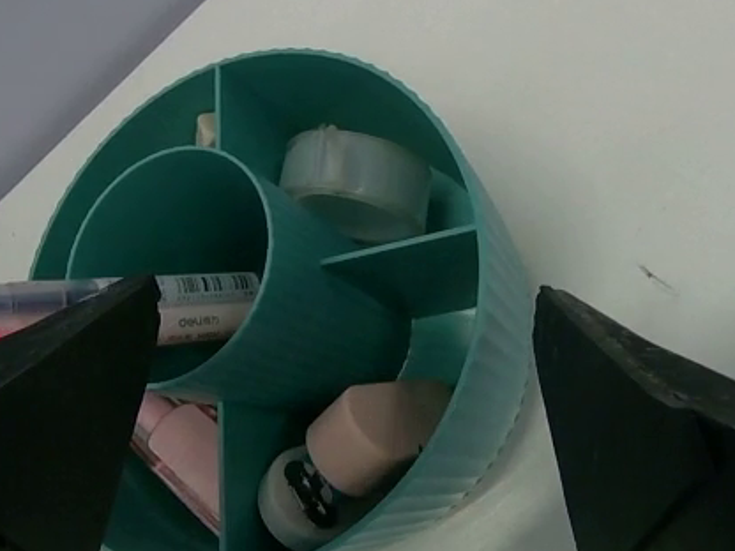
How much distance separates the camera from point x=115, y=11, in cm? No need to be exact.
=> Roughly 35 cm.
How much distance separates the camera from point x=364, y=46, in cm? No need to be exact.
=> Roughly 31 cm.
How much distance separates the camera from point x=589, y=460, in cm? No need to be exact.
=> Roughly 11 cm.
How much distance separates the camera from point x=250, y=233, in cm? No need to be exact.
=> Roughly 21 cm.
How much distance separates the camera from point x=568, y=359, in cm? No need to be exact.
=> Roughly 13 cm.
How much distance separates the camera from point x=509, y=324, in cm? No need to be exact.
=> Roughly 18 cm.
